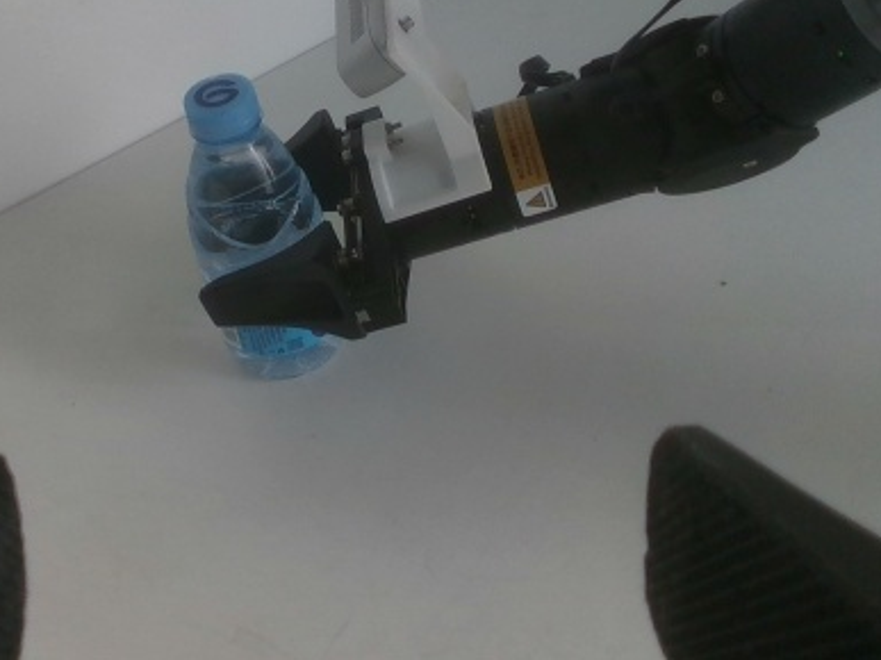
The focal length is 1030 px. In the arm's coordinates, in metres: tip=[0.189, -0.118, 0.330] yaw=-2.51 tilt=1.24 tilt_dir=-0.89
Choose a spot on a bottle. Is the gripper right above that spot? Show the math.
Bottle: pixel (244, 201)
Where the gripper would land: below the image
Offset right in the image ≈ -0.059 m
Offset up in the image ≈ 0.279 m
Image right, in the arm's axes = (cos(yaw), sin(yaw)) = (cos(-2.51), sin(-2.51)) = (-0.807, -0.590)
Image up, in the arm's axes = (-sin(yaw), cos(yaw)) = (0.590, -0.807)
Move = offset right × image right + offset up × image up = -0.059 × (-0.807, -0.590) + 0.279 × (0.590, -0.807) = (0.212, -0.190) m
Target = tip + move = (0.189, -0.118) + (0.212, -0.190) = (0.401, -0.308) m
Distance to move = √(0.212² + (-0.190)²) = 0.285 m
Lined up (within 0.02 m)? 0.285 ≥ 0.02, so no
